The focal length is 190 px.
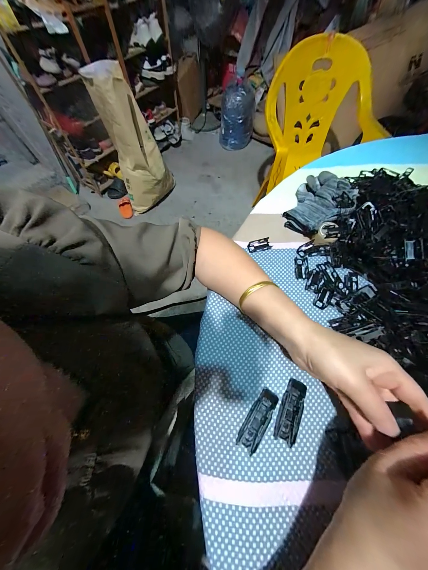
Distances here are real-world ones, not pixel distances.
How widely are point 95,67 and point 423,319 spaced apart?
5.911 feet

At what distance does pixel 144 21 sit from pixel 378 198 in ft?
7.036

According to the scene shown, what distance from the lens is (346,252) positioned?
31.4 centimetres

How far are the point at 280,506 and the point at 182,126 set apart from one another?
113.86 inches

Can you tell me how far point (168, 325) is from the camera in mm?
532

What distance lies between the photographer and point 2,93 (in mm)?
1200

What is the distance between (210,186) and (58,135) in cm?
113.4

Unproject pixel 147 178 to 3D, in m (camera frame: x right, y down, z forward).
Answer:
(-0.452, -0.726, 1.320)

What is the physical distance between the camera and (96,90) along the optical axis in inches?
40.89

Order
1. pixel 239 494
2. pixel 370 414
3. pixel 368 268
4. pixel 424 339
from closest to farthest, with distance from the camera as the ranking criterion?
pixel 370 414 < pixel 239 494 < pixel 424 339 < pixel 368 268

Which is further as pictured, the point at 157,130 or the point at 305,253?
the point at 157,130

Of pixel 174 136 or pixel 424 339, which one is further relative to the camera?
pixel 174 136

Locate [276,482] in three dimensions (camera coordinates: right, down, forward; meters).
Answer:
(0.067, 0.211, 0.207)

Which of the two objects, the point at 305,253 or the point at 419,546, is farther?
the point at 305,253

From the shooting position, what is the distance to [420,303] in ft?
0.823

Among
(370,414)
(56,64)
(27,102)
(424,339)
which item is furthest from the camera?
(27,102)

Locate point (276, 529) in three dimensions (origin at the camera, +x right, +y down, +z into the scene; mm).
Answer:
(61, 243, 192)

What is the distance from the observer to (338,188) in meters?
0.356

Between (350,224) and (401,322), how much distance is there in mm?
165

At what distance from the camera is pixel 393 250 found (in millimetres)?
284

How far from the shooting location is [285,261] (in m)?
0.327

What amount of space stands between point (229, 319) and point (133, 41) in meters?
2.271

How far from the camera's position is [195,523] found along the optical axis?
33.0cm
